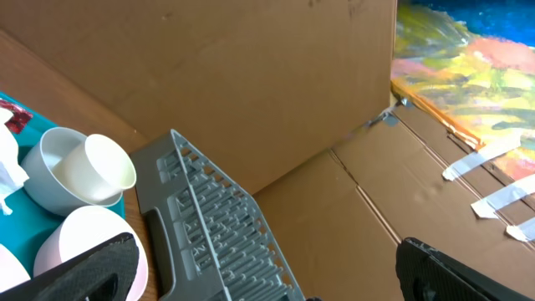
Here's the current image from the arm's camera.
<question>Sideways move to line up with the teal tray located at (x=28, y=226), please. Report lengths in centimetres. Roughly is fine. Digits only. Use signs: + is right.</question>
<answer>-25</answer>
<question>Operator question: is the red wrapper to the gripper's left in this view?</question>
<answer>Yep.</answer>
<question>Figure out the distance from the fingertips to the white napkin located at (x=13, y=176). Report lengths in centimetres. Roughly is fine. Digits only.</question>
<answer>30</answer>
<question>How far forward of the tool tip is the red wrapper, along the tool axis, in centimetres? Roughly is fine. Digits only.</question>
<answer>24</answer>
<question>Along the line the hand is pointing, how far ahead of the fingertips does the teal tray lie, in centimetres? Roughly is fine. Digits only.</question>
<answer>15</answer>
